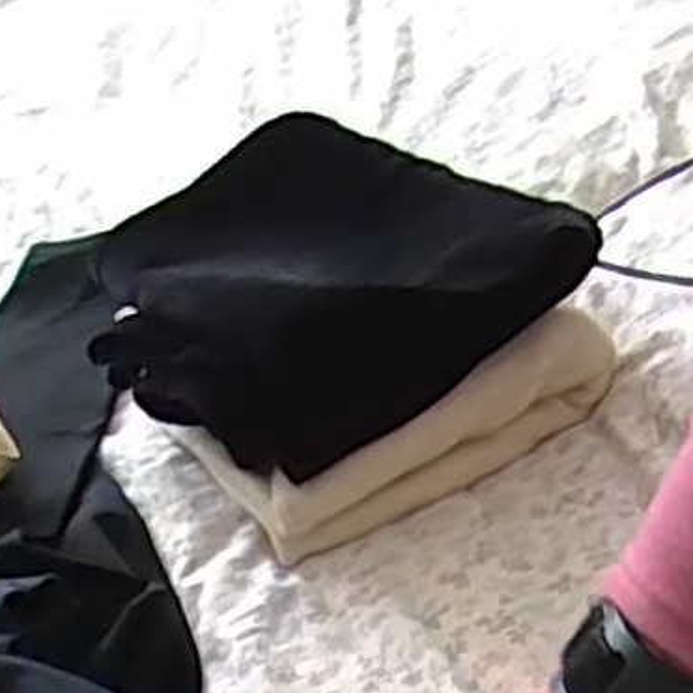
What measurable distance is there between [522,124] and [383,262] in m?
0.296

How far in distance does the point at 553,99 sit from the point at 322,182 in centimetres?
25.1

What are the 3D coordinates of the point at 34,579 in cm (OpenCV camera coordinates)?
(-15.1, 11.3, 58.3)

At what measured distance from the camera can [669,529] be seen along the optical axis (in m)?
0.369

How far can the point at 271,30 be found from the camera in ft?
3.780

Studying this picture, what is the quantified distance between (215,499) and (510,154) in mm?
354

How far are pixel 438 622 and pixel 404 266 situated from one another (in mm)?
193

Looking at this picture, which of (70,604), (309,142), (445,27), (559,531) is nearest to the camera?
(70,604)

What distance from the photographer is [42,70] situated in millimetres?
1268

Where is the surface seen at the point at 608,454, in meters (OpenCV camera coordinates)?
(0.151, 0.063, 0.698)

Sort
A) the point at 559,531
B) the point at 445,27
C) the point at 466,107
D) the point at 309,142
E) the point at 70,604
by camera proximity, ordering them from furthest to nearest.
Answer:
1. the point at 445,27
2. the point at 466,107
3. the point at 309,142
4. the point at 559,531
5. the point at 70,604

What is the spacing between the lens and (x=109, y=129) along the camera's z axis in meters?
1.144

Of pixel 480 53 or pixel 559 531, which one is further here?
pixel 480 53

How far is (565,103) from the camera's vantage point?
0.923 m

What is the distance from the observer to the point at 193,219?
0.746 m

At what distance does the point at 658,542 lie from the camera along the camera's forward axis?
37.1cm

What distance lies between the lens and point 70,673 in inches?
21.47

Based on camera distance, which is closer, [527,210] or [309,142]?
[527,210]

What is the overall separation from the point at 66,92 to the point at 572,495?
743mm

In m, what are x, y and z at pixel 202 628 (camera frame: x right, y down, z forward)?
(-0.075, 0.147, 0.626)

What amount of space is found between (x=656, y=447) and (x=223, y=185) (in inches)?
12.27

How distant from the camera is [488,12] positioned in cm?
105.5

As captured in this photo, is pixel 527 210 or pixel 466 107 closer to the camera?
pixel 527 210
